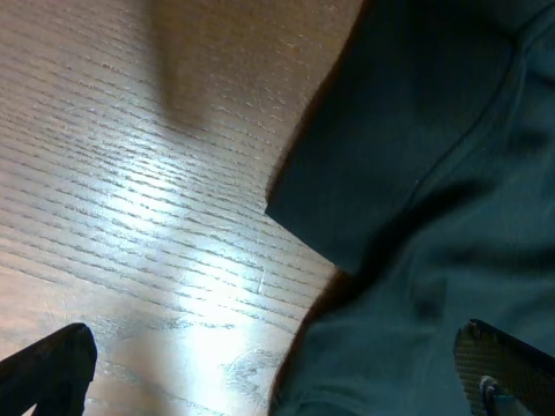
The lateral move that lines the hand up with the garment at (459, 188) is 9.2cm to the right.
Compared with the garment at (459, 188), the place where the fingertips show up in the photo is lower.
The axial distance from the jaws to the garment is 10.1cm.
